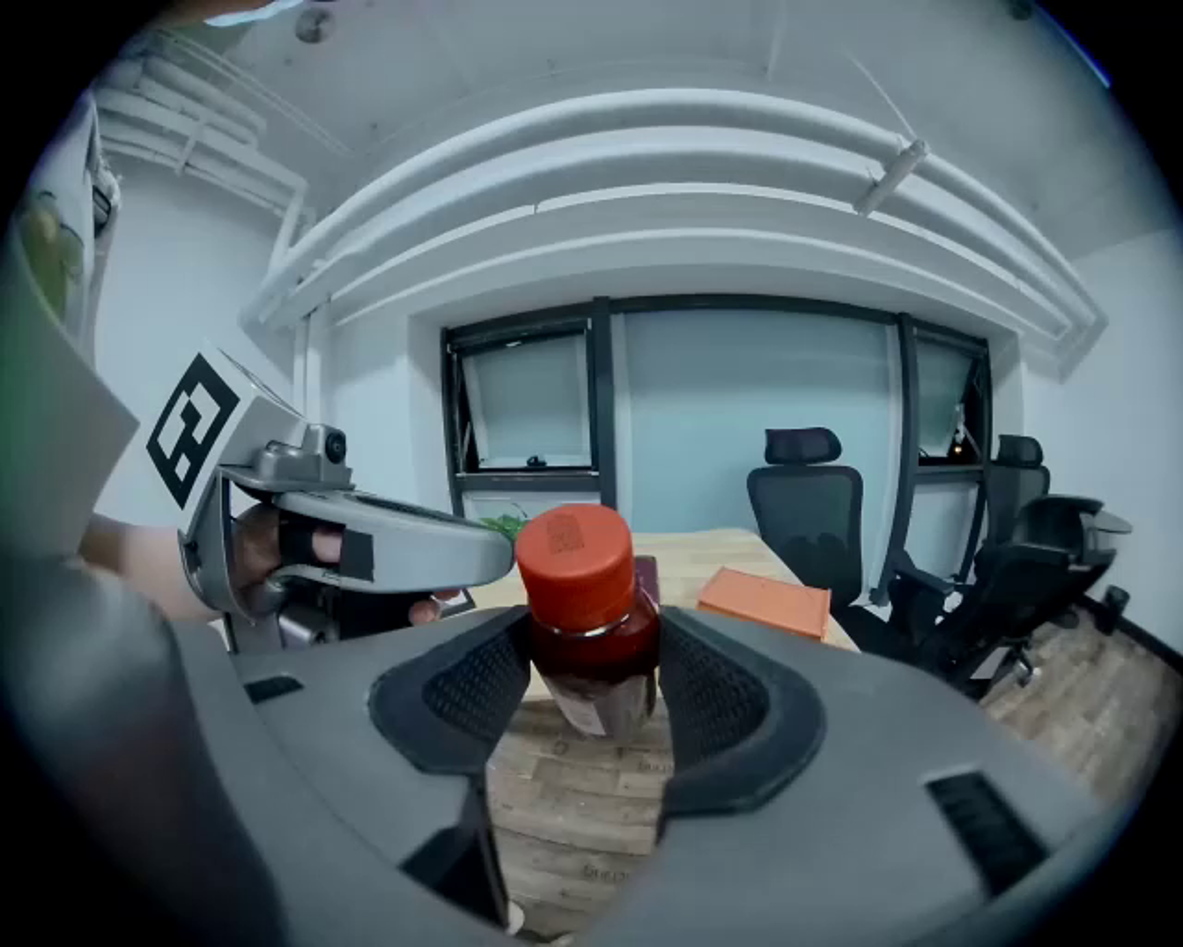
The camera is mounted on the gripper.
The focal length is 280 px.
**Question:** From this photo, how wide is the red cap? Tell me briefly.
**Answer:** Close to 3.6 cm.

**Question:** Taking depth into account, what's the distance between the small bottle located at x=594, y=629 and the red cap located at x=573, y=550? Tell me briefly.
**Answer:** Just about 2.9 cm.

